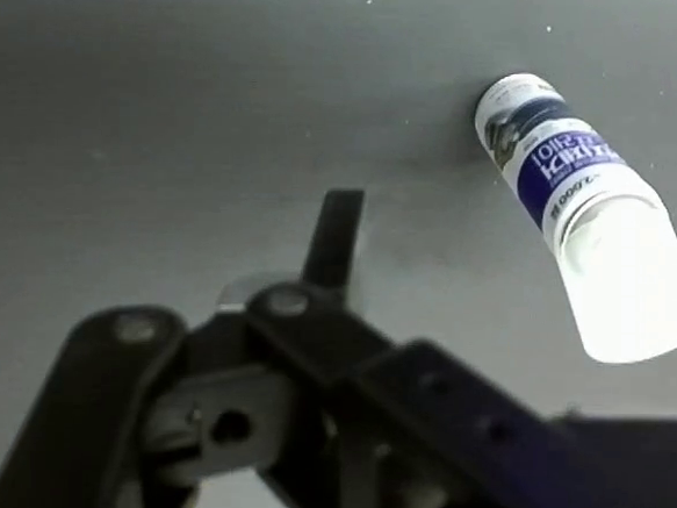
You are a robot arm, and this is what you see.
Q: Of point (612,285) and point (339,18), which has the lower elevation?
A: Point (339,18) is lower.
